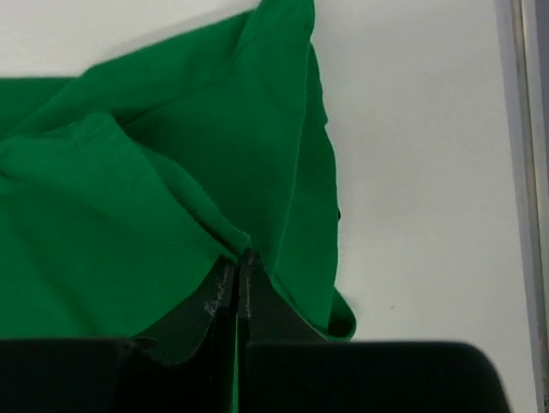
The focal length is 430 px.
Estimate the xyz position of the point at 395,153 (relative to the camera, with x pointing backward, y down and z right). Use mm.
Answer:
(-304, -37, 85)

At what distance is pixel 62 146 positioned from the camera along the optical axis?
21.1 cm

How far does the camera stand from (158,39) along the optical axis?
259mm

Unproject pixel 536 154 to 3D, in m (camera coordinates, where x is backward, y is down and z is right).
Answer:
(-0.347, -0.041, 0.209)

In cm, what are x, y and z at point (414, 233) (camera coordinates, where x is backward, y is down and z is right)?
(-32.0, 2.0, 10.3)

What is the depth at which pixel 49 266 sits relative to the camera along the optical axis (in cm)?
25.2

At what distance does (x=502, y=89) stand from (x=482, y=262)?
13.0cm

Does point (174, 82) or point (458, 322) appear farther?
point (458, 322)

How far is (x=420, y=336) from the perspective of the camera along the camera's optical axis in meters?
0.341

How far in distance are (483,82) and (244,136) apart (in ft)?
0.587

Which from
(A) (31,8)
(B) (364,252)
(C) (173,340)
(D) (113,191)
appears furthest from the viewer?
(B) (364,252)

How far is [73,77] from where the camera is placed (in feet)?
0.823

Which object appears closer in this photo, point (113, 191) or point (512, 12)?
point (113, 191)

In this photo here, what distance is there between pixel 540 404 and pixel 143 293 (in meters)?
0.377

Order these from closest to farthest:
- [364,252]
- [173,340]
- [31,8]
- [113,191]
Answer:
[173,340] < [113,191] < [31,8] < [364,252]

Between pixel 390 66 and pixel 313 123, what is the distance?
0.068 m

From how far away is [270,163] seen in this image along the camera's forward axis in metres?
0.257

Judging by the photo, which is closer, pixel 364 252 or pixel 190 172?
pixel 190 172

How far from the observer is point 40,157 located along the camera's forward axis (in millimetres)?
214

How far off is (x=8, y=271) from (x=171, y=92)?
5.69 inches

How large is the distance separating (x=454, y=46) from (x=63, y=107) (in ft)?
0.839

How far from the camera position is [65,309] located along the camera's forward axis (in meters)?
0.258

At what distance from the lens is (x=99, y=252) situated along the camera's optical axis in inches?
10.22
